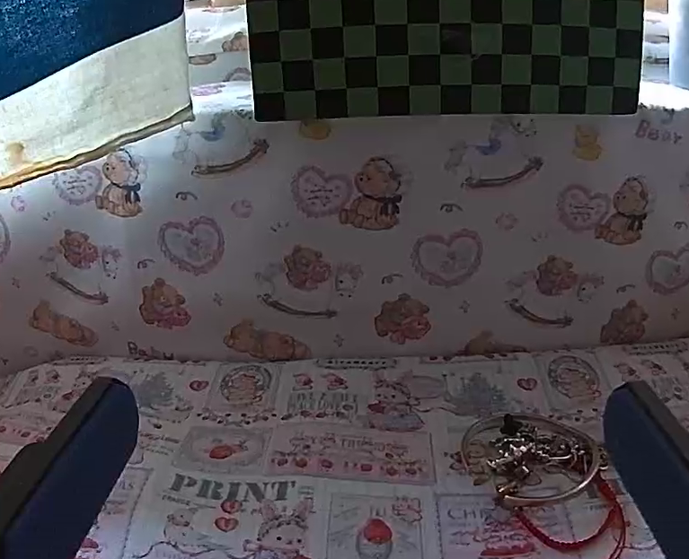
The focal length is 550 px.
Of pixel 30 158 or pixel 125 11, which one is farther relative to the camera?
pixel 30 158

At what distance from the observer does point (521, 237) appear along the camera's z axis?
0.895 ft

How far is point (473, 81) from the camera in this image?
21.6 centimetres

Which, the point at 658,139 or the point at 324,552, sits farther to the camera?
the point at 658,139

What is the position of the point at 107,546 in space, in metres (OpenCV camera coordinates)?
(-0.095, 0.110, 0.190)

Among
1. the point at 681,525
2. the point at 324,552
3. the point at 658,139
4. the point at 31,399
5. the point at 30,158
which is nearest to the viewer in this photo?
the point at 681,525

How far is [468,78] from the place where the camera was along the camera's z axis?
0.21 metres

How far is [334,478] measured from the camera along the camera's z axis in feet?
0.74

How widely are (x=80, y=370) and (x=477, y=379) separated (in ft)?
0.75

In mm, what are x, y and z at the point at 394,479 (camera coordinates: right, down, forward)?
(21, 86, 224)

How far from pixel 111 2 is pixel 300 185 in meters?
0.12

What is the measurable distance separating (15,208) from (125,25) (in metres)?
0.14

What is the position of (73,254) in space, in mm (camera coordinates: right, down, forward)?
(-155, -11, 289)

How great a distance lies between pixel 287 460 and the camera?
23.4 cm

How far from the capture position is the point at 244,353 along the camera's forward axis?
30.9 cm

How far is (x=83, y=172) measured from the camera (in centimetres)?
26.4

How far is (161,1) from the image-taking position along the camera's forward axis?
0.638 ft

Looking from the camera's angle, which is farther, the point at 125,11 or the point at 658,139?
the point at 658,139

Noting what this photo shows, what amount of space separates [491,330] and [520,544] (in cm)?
13.6

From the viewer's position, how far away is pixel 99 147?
0.22 meters

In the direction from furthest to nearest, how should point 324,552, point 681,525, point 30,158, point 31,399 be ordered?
point 31,399
point 30,158
point 324,552
point 681,525

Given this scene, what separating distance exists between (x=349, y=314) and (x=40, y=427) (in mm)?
179

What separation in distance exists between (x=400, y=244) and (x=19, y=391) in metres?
0.24
